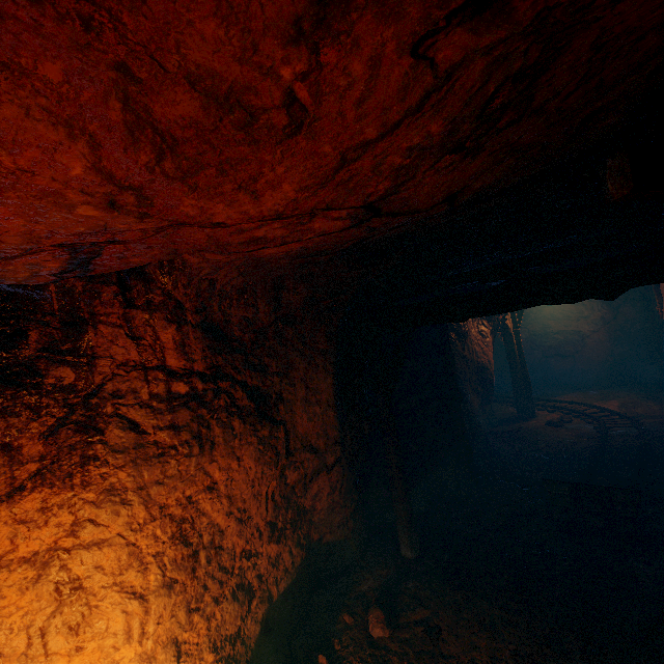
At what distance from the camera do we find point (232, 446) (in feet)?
12.5

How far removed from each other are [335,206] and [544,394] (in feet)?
50.5

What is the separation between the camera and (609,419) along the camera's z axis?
9.65 meters

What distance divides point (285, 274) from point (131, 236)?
188 cm

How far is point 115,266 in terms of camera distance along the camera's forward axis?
2672 millimetres

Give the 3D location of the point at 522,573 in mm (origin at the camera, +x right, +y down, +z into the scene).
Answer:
(2605, 3301, 4543)

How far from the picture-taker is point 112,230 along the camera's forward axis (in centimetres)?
190

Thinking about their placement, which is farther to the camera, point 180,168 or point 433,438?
point 433,438

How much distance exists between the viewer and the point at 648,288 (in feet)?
41.5

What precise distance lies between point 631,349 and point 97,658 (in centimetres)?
1741

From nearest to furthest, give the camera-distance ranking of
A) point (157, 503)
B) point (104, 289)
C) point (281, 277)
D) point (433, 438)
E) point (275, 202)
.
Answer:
point (275, 202)
point (104, 289)
point (157, 503)
point (281, 277)
point (433, 438)

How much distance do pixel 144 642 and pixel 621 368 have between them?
16819 mm

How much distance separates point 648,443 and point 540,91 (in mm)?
9877

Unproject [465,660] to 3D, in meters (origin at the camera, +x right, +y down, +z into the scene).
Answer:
(1.48, 3.63, 3.67)

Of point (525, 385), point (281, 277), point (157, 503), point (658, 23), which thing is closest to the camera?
point (658, 23)

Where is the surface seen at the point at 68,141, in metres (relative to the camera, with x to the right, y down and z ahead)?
(-0.89, -0.65, 1.13)

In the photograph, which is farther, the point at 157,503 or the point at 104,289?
the point at 157,503

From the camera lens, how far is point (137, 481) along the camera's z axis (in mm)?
3041

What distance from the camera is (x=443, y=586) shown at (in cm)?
460

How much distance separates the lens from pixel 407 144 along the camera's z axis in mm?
1398

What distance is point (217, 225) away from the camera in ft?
6.67

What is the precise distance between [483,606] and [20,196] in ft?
19.2
